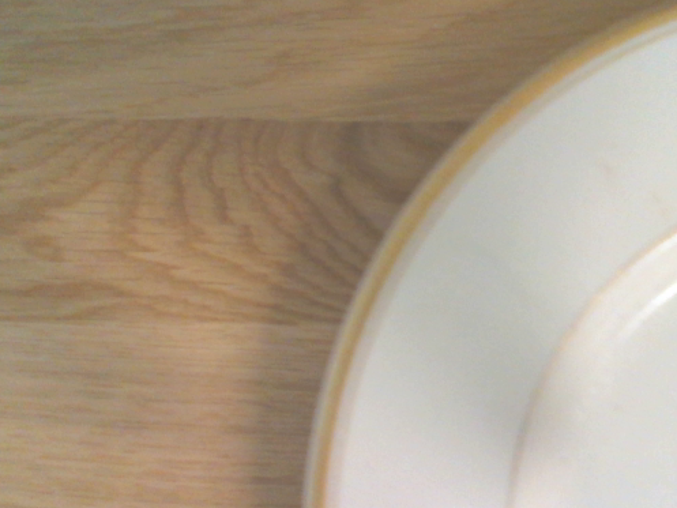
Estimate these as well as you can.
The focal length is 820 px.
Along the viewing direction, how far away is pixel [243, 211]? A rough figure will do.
21 cm.
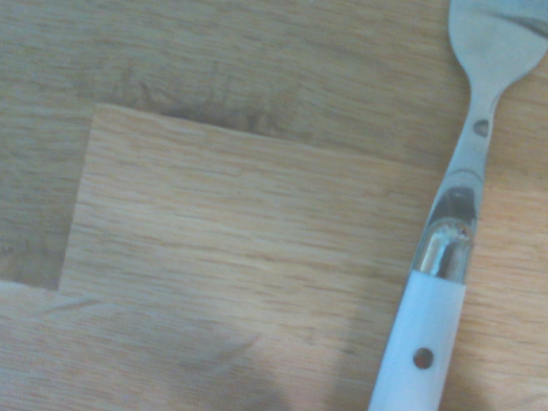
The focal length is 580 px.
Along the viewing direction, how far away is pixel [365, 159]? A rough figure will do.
15 cm.
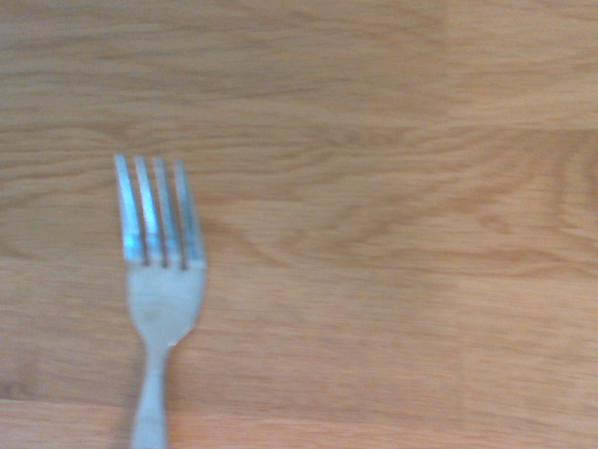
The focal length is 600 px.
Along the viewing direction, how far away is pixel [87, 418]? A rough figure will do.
21 cm.
